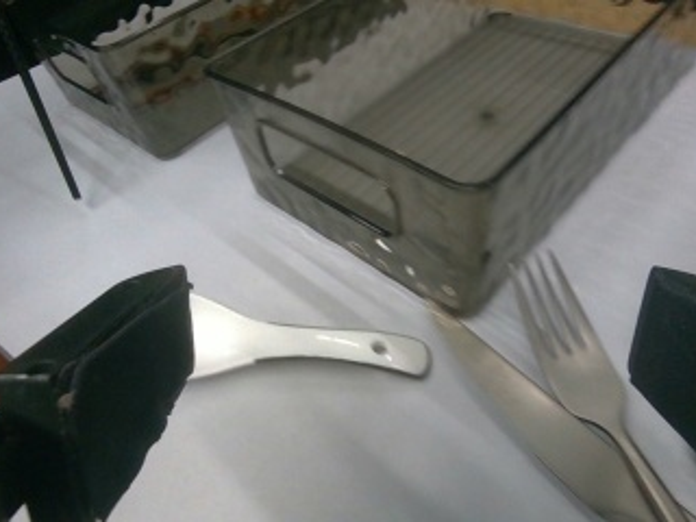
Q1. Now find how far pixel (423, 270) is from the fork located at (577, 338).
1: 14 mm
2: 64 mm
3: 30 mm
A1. 2

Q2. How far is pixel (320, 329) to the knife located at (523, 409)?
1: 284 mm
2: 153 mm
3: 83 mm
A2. 3

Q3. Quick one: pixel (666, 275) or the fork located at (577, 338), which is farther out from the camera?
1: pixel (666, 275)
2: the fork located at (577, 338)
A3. 2

